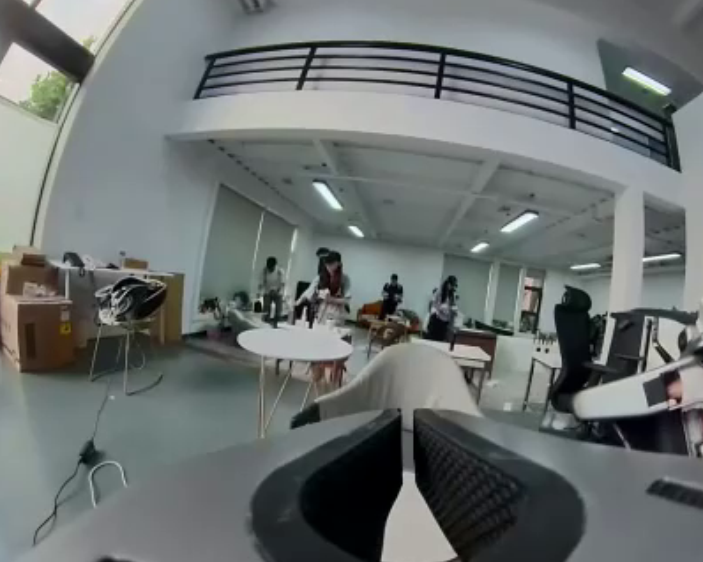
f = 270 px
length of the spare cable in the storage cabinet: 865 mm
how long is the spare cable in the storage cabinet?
865 mm
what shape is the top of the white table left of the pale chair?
The tabletop is round.
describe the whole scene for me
A wide-angle view of a bright, white-walled room with a mezzanine and black railing above. Several people are standing around tables toward the back, with chairs, a white table and cardboard boxes nearer the camera. Dark gripper jaws show at the bottom of the frame.
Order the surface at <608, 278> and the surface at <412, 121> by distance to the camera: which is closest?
surface at <412, 121>
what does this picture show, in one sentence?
It shows an indoor workspace with several people standing among tables and chairs, seen from just behind a dark gripper.
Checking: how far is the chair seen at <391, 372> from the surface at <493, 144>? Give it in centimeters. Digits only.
227
